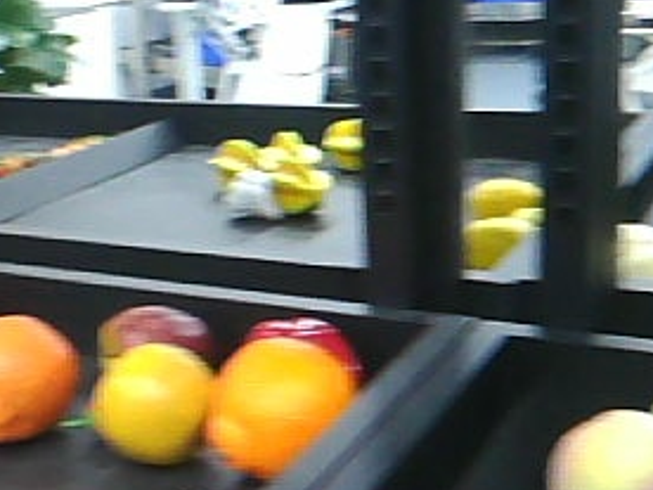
Comparing point <460, 102> with point <117, 178>, the nearer to the camera is point <460, 102>.
Comparing point <375, 261> with point <192, 384>, the nearer to the camera is point <192, 384>.
Looking through the camera, point <609, 391> is about 800 mm away.
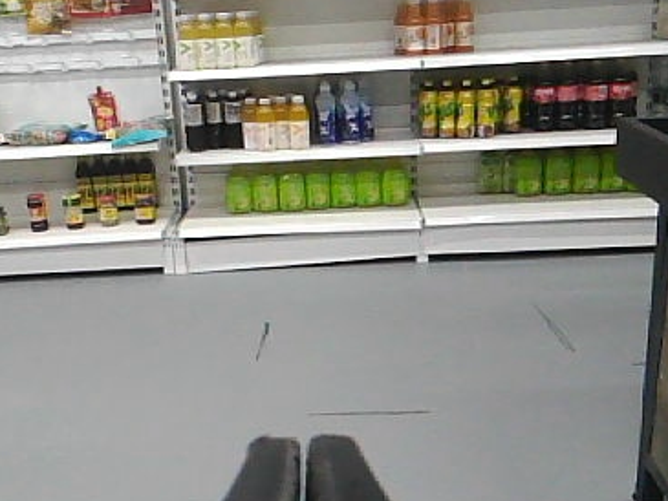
Comparing point <595, 81> with point <592, 368>, the nearer to the camera is point <592, 368>.
Looking through the camera, point <200, 456> is about 2005 mm away.
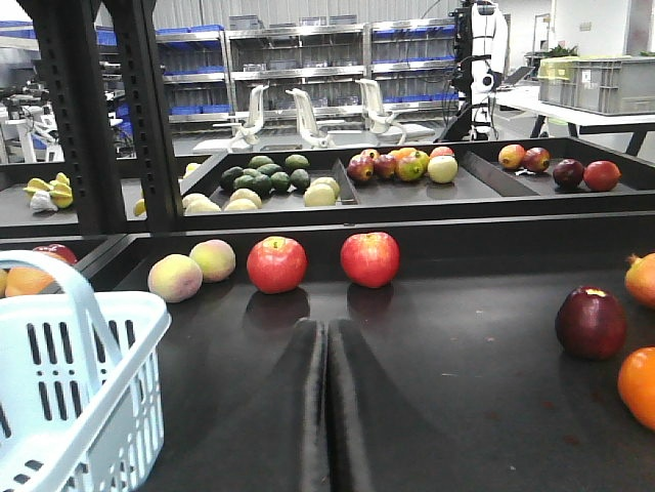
Comparing point <385, 309> with point <546, 221>, the nearer to the camera is point <385, 309>.
Looking through the camera, point <360, 181> is about 1481 mm away.
